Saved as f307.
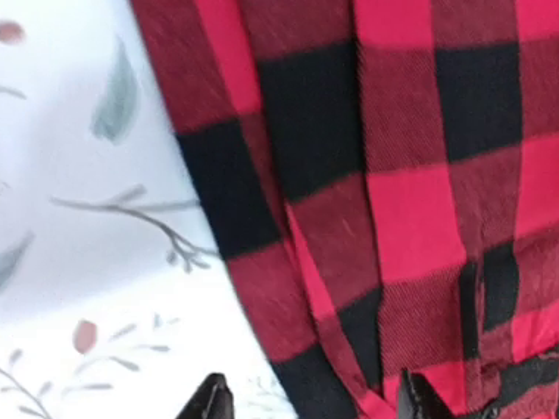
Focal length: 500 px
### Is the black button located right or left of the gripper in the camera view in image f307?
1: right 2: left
1

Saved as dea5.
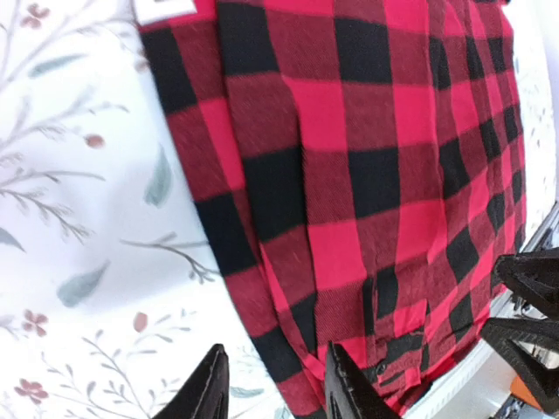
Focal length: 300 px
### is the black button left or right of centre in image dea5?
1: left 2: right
2

